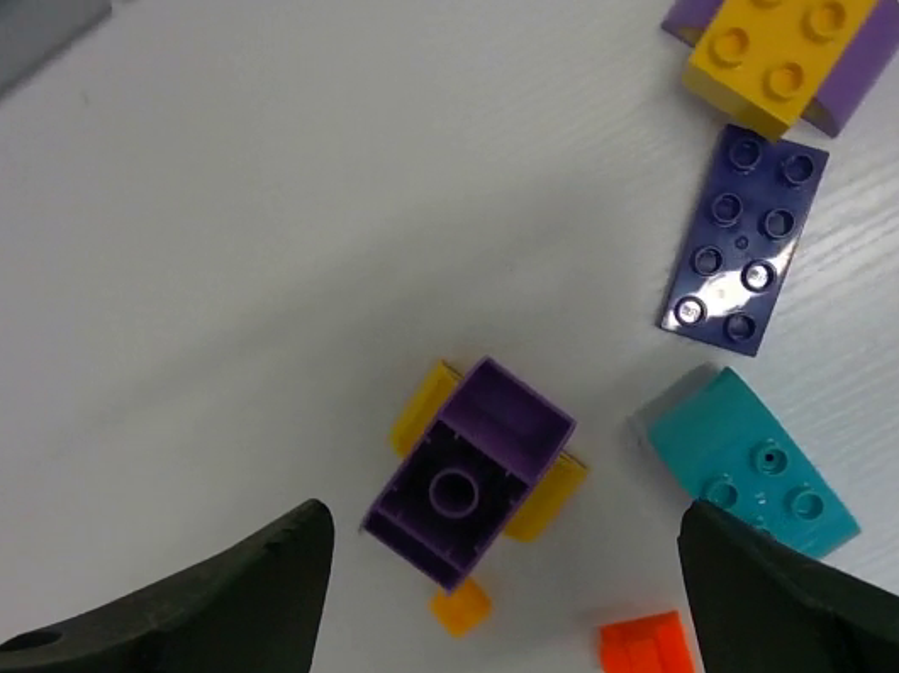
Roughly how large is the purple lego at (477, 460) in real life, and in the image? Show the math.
True span ~ 5.8 cm
Endpoints: (406, 557), (530, 390)
Span in pixels = sqrt((530 - 406)**2 + (557 - 390)**2) = 208 px
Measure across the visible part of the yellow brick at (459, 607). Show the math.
True span ~ 1.8 cm
Endpoints: (440, 621), (482, 591)
Span in pixels = sqrt((482 - 440)**2 + (621 - 591)**2) = 52 px
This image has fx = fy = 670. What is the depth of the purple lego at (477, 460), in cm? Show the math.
Distance = focal length * true span / span in pixels = 670 * 5.8 / 208 = 18.7 cm
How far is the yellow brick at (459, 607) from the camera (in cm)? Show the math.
Distance = focal length * true span / span in pixels = 670 * 1.8 / 52 = 23.2 cm
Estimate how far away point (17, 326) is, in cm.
24.6
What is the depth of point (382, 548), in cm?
24.2
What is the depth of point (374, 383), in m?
0.232
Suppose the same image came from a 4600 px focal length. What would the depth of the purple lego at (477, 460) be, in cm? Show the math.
Distance = focal length * true span / span in pixels = 4600 * 5.8 / 208 = 128.3 cm
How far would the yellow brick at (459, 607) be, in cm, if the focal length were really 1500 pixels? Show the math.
Distance = focal length * true span / span in pixels = 1500 * 1.8 / 52 = 51.9 cm
